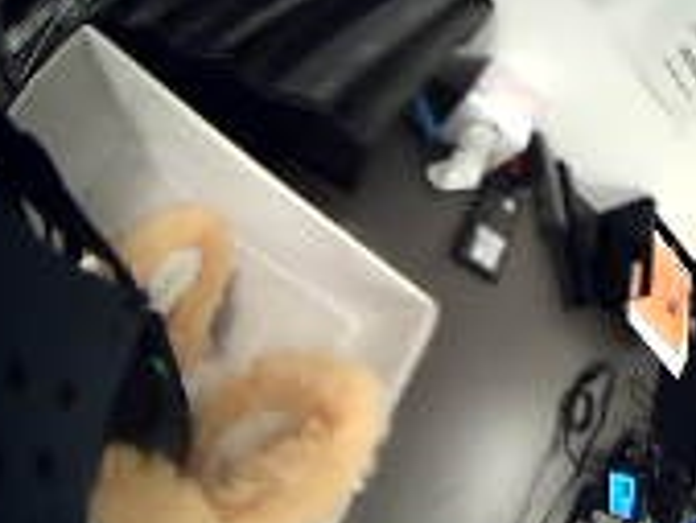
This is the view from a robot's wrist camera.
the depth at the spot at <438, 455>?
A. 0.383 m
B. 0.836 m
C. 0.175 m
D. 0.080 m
A
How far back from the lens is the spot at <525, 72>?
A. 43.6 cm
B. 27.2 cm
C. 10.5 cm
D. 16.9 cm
A
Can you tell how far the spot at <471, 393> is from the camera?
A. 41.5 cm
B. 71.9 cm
A
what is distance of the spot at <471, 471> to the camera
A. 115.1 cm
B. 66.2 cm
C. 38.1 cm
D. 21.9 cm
C
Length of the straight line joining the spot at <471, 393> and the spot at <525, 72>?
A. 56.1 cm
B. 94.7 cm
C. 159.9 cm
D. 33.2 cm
A
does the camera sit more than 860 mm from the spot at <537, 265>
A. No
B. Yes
A
